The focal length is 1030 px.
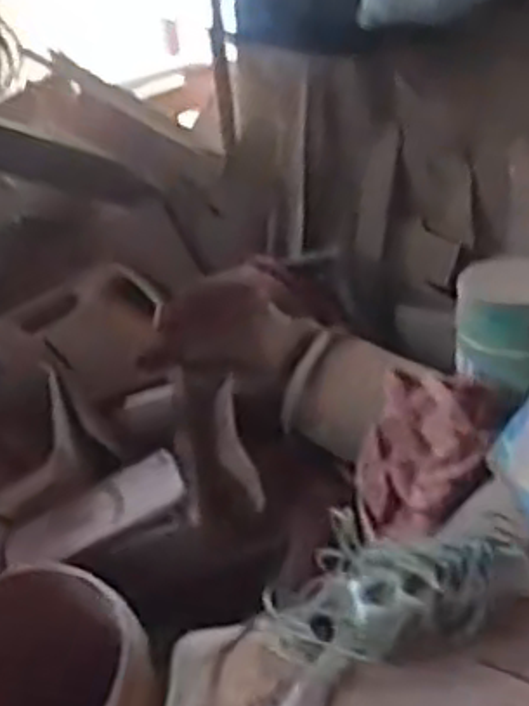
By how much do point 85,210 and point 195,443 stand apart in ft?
2.712

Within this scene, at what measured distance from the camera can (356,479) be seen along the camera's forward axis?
4.972ft

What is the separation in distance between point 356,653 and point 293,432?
19.77 inches

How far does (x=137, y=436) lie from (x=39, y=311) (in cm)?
45.9

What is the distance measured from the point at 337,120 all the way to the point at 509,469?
0.596m

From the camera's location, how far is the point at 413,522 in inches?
54.99

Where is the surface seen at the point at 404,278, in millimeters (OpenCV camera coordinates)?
(243, -129, 1747)

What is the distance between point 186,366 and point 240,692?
2.113ft

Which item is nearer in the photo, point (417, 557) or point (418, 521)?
point (417, 557)

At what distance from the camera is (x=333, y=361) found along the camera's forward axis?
5.222ft

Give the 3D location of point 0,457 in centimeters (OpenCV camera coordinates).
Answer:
(-40.2, 15.8, 162.5)

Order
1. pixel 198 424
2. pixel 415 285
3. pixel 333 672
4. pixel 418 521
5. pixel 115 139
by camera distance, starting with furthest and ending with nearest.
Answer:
pixel 115 139 > pixel 415 285 > pixel 198 424 > pixel 418 521 > pixel 333 672

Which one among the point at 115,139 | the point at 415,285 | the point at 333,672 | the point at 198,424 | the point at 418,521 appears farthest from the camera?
the point at 115,139

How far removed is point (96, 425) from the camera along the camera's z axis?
5.224 ft

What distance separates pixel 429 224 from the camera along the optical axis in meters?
1.718

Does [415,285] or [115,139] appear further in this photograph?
[115,139]

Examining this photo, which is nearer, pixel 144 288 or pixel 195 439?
pixel 195 439

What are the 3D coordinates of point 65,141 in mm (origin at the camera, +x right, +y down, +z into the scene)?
(-366, -392, 1910)

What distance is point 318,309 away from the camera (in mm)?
1754

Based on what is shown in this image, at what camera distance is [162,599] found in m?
1.522

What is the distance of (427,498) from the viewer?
1.389 metres

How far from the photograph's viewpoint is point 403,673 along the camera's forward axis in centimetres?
114.2

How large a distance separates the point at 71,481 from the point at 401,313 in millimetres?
620
